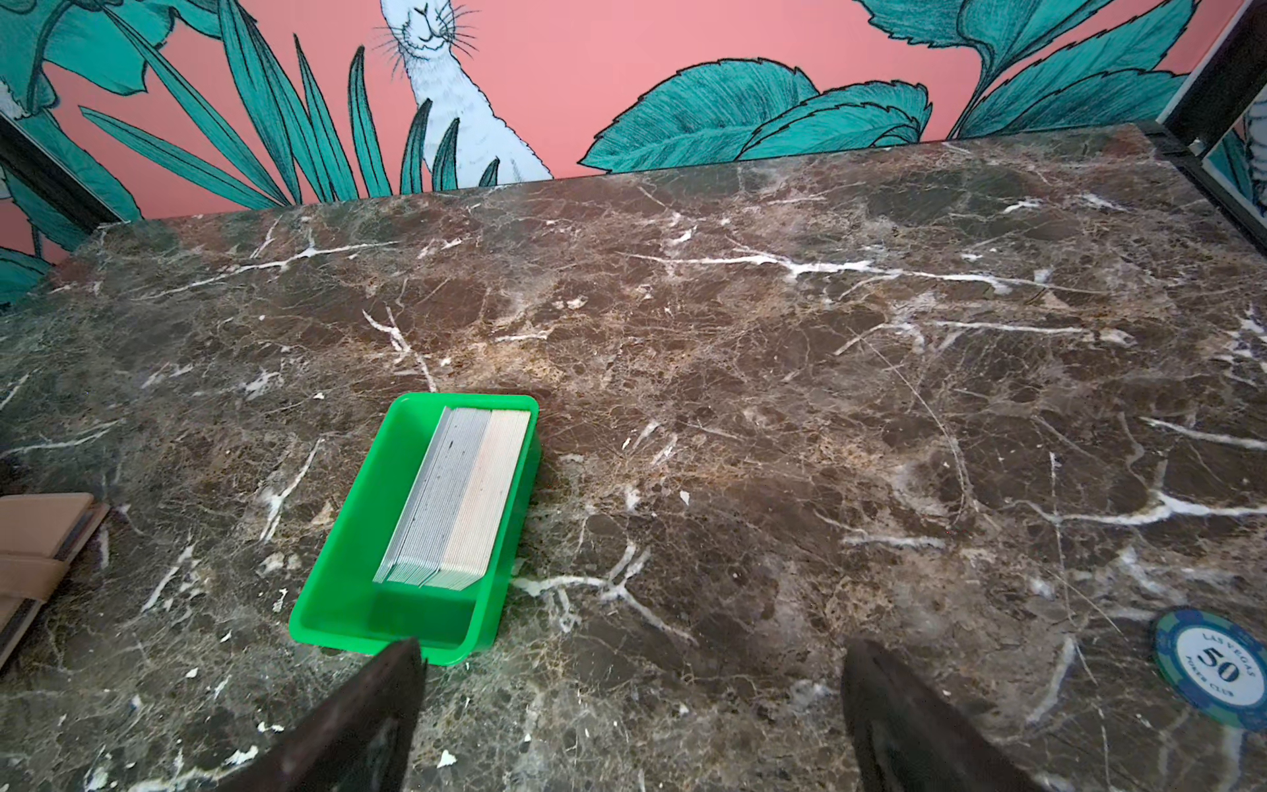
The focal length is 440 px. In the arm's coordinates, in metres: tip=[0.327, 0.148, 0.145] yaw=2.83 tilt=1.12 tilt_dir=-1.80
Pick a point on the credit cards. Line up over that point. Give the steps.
Credit cards: pixel (459, 500)
Going straight down, the gripper lands at: (672, 718)
Offset right in the image ≈ -0.098 m
Offset up in the image ≈ 0.085 m
Image right, in the arm's axes = (cos(yaw), sin(yaw)) = (cos(2.83), sin(2.83)) = (-0.952, 0.307)
Image up, in the arm's axes = (-sin(yaw), cos(yaw)) = (-0.307, -0.952)
Move = offset right × image right + offset up × image up = -0.098 × (-0.952, 0.307) + 0.085 × (-0.307, -0.952) = (0.067, -0.111) m
New position = tip + move = (0.327, 0.148) + (0.067, -0.111) = (0.394, 0.037) m
Length of the move = √(0.067² + (-0.111)²) = 0.130 m
Already lined up (within 0.02 m)? 0.130 ≥ 0.02, so no
